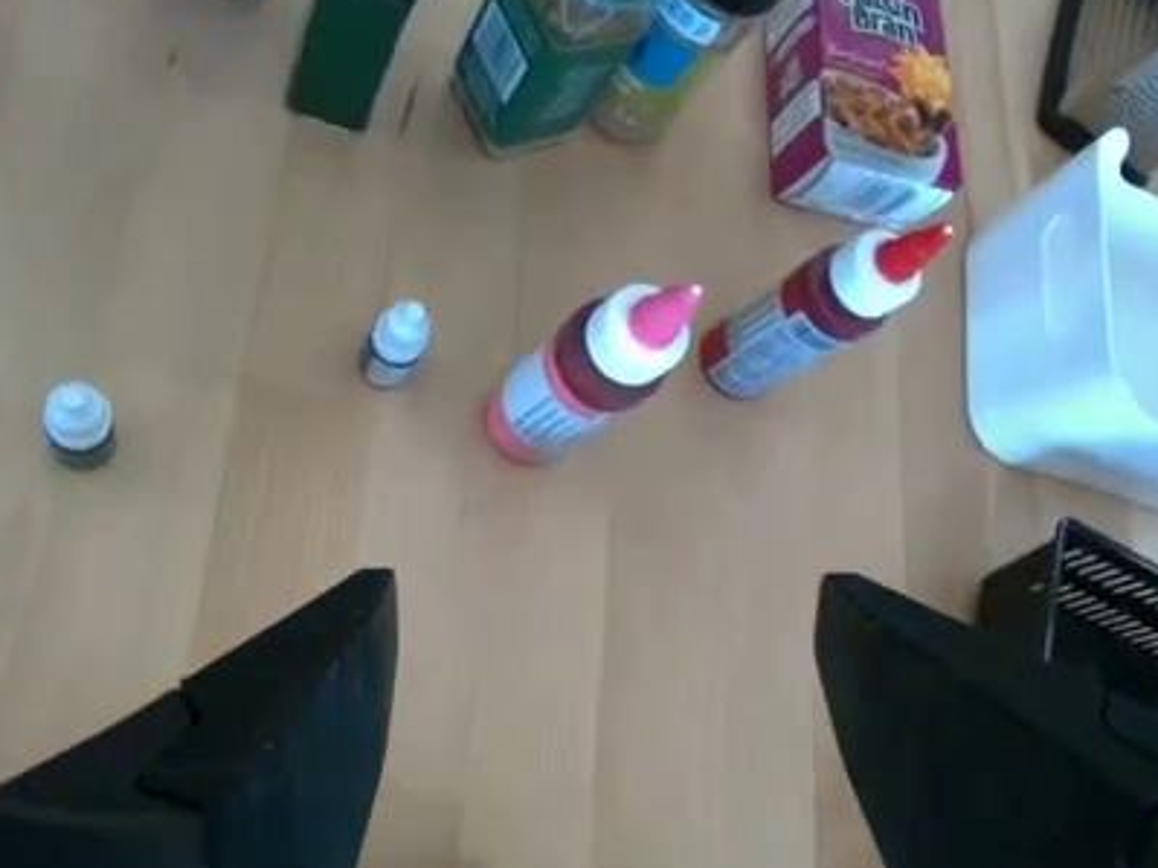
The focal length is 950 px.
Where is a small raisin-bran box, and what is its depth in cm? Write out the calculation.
Position in the image: (860, 82)
Endpoints: (767, 85), (950, 79)
Span in pixels = √((950 - 767)² + (85 - 79)²) = 183 px
Physical span ≈ 8.4 cm
Depth = focal length · physical span / span in pixels = 950 · 8.4 / 183 = 43.6 cm
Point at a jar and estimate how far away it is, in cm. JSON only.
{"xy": [570, 4], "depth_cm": 30.5}
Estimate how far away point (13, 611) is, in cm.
28.1
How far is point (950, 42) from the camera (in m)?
0.508
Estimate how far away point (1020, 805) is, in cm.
7.1
